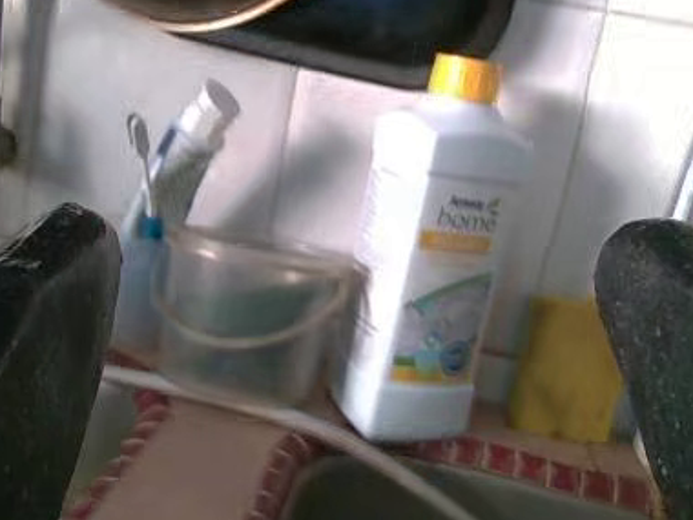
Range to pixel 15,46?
19.8 inches
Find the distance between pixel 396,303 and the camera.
16.3 inches
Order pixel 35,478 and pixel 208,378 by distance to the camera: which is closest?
Pixel 35,478
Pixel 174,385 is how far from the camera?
17.0 inches
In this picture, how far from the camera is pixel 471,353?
17.3 inches
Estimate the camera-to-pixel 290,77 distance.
19.3 inches
